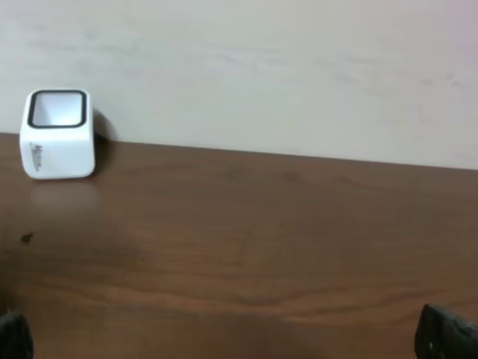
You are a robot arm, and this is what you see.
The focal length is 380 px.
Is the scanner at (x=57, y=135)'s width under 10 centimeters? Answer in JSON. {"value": true}
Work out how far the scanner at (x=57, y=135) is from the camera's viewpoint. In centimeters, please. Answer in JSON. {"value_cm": 46.3}
